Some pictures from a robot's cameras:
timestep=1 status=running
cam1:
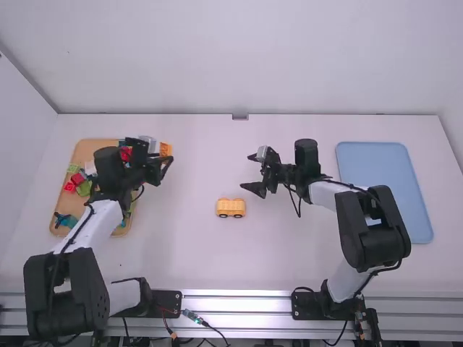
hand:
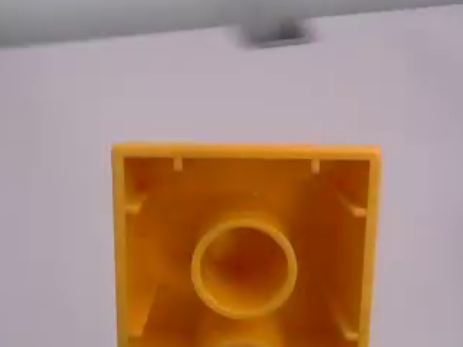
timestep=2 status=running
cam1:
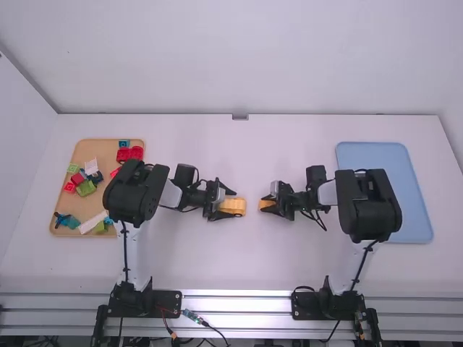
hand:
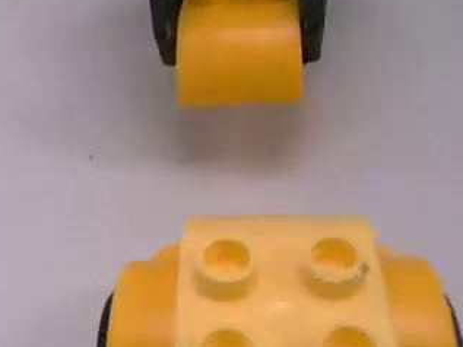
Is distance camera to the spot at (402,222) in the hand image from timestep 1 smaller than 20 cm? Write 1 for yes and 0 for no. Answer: 0
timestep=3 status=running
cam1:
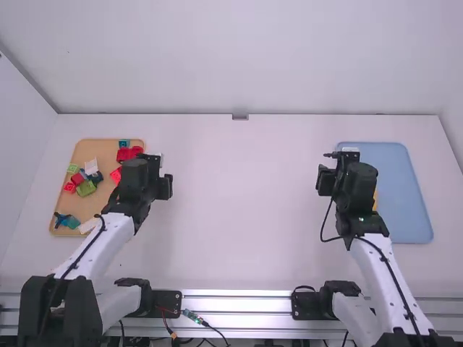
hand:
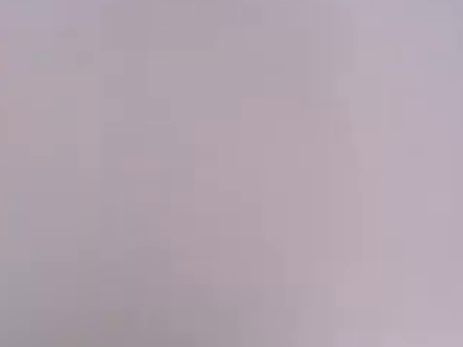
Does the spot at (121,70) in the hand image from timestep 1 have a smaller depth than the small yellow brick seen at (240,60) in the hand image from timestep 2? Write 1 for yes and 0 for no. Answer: 0
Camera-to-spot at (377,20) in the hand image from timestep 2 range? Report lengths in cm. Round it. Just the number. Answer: 23
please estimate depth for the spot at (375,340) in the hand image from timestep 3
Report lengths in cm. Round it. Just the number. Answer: 23
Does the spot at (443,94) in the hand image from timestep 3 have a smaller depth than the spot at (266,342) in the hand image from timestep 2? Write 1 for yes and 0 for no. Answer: 0
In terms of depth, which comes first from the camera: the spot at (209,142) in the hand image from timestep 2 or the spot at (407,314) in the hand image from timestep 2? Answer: spot at (407,314) in the hand image from timestep 2
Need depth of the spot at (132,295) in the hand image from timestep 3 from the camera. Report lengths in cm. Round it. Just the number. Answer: 23
